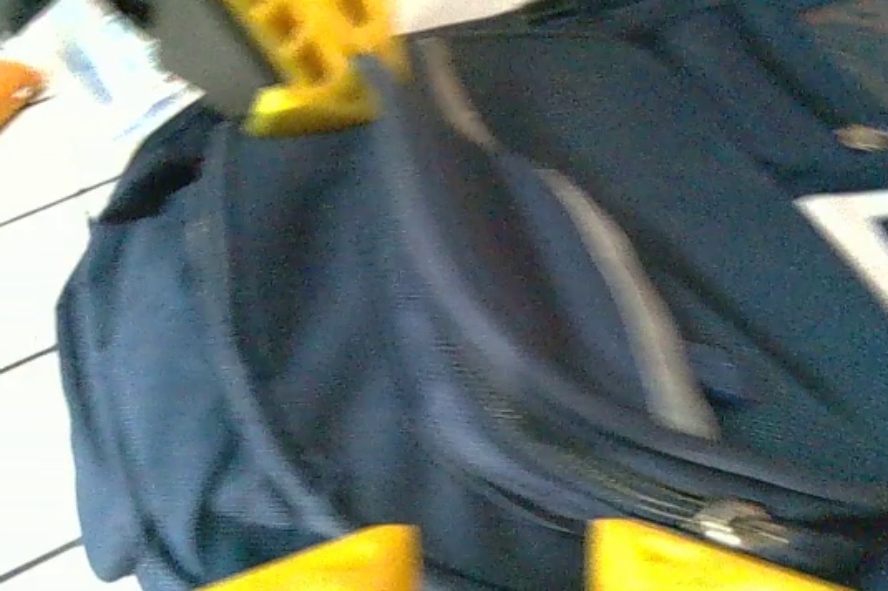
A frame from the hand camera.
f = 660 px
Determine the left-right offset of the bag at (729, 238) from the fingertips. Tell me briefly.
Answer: 3.0 inches to the right, more or less.
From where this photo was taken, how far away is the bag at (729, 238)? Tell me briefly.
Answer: Estimated at 8.3 inches.
